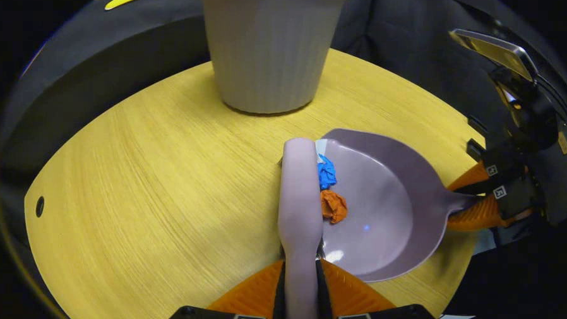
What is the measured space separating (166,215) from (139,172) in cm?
7.9

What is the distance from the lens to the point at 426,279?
0.464 feet

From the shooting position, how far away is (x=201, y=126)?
0.252 metres

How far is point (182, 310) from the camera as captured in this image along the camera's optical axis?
5.8cm

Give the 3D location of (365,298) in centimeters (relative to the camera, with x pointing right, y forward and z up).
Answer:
(4.2, 7.6, -8.5)

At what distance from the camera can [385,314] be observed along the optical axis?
0.053m

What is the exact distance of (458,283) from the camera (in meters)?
0.130

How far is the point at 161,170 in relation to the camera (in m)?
0.201

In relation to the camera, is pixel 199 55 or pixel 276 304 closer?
pixel 276 304

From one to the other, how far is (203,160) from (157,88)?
0.852 feet

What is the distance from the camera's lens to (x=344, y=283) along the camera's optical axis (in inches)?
3.74

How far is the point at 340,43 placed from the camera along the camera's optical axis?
52.3cm

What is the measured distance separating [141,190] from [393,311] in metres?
0.249

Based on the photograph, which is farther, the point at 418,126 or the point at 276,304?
the point at 418,126

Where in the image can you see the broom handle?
(299, 253)

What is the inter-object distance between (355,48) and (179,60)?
55.7 cm

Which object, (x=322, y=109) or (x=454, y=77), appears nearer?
(x=322, y=109)

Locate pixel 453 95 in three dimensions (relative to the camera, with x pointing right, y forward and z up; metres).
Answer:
(0.586, 0.483, 0.288)
